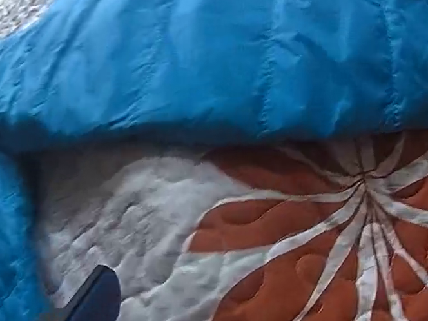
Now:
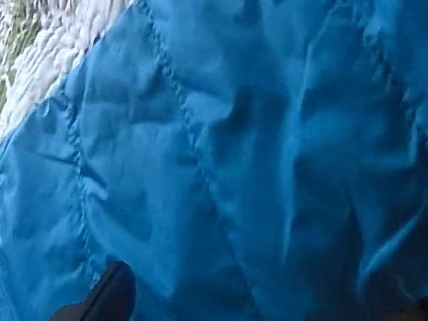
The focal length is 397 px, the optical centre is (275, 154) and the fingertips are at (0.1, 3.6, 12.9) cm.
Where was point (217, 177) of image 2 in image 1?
[397, 12]
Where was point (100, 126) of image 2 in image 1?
out of view
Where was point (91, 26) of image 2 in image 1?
out of view
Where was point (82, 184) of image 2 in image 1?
out of view
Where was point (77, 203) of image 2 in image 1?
[270, 7]
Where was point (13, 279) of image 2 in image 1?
[185, 35]
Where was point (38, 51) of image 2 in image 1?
out of view
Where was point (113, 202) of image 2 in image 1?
[311, 9]
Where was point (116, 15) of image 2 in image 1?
out of view
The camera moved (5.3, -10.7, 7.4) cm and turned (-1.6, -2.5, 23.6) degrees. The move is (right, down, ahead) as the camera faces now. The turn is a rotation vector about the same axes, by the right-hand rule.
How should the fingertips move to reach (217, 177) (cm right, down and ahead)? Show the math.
Match in image 1: (397, 12)
Lens distortion: too large to triangulate
Depth ≈ 11.6 cm
Right of the camera = (x - centre x) × depth / focal length = (217 - 275) × 11.6 / 397 = -1.7 cm
Down from the camera = (y - centre y) × depth / focal length = (177 - 154) × 11.6 / 397 = 0.7 cm
Offset = (right, down, depth) - fingertips = (-1.7, 0.7, 11.6) - (0.1, 3.6, 12.9) = (-1.8, -2.9, -1.3) cm
Would the fingertips close on that exact spot? no
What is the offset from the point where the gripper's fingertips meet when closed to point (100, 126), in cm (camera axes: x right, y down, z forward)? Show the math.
Match in image 1: out of view, so can't triangulate
Depth ≈ 14.9 cm
Right of the camera ≈ -7.1 cm
Down from the camera ≈ -1.2 cm
Offset = (right, down, depth) - fingertips = (-7.1, -1.2, 14.9) - (0.1, 3.6, 12.9) = (-7.2, -4.8, 2.0) cm
Would the fingertips close on that exact spot? no
